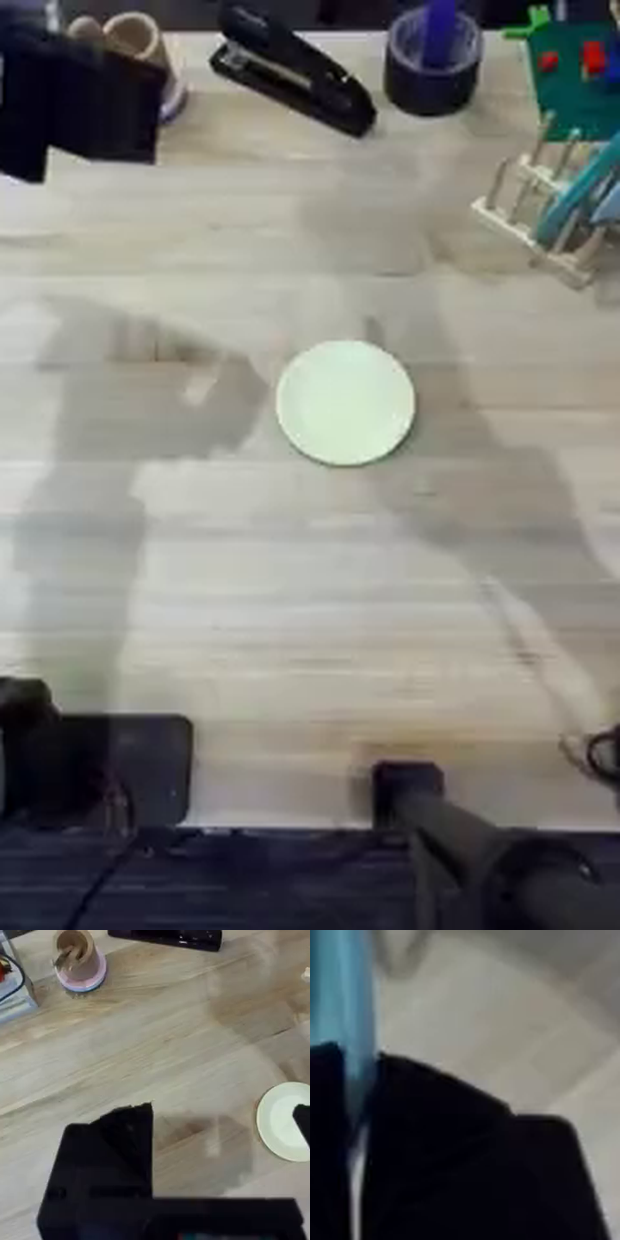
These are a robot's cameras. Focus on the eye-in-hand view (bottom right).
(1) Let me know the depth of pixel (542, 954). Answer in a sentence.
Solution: It's 0.351m away.
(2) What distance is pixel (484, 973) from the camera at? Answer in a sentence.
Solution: I'd estimate 0.352m.
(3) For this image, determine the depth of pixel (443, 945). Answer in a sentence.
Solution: It's roughly 0.341m from the lens.
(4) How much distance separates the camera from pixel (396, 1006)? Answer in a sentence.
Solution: I'd estimate 0.353m.
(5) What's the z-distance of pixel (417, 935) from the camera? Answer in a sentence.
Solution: I'd estimate 0.337m.
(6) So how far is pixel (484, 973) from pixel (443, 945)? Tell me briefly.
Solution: About 0.023m apart.
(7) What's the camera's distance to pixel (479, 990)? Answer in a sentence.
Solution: It's roughly 0.356m from the lens.
